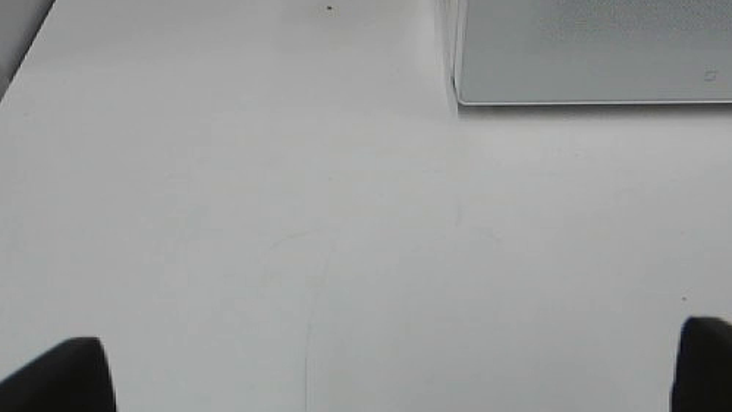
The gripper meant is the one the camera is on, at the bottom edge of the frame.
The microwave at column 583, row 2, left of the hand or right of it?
Should be right.
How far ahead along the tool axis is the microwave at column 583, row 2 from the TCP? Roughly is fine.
Roughly 15 in.
